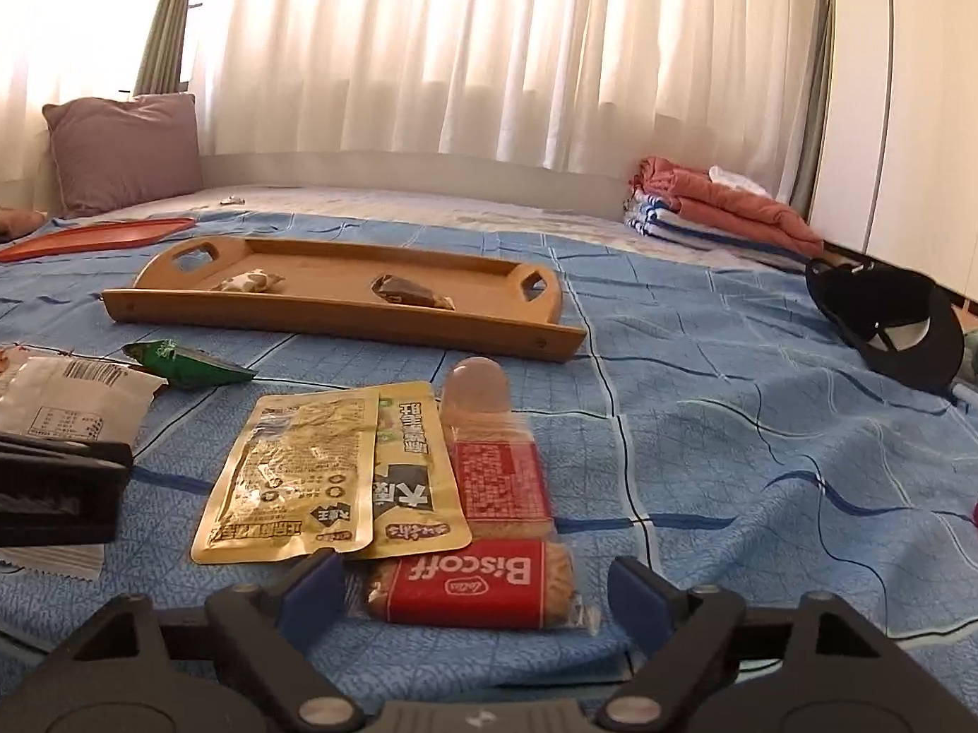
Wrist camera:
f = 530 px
Point to a black cap, then give the depth in inches. Write 'missing' for anything that's not in the picture. Answer: column 891, row 323, 23.9 in
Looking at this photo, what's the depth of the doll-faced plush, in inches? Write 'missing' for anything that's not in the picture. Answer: missing
